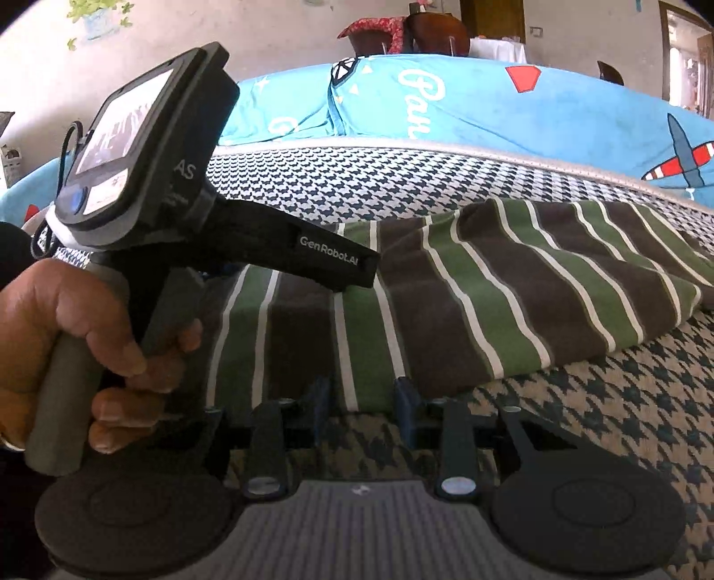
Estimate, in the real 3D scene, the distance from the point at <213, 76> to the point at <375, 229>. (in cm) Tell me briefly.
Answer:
Approximately 20.2 centimetres.
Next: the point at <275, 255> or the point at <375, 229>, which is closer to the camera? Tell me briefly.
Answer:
That's the point at <275, 255>.
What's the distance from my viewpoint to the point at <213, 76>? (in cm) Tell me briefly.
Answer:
The point at <213, 76> sits about 9.3 centimetres away.
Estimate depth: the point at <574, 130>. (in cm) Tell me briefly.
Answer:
Around 38.2 centimetres.
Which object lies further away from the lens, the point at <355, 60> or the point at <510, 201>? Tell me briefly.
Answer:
The point at <355, 60>, by depth.
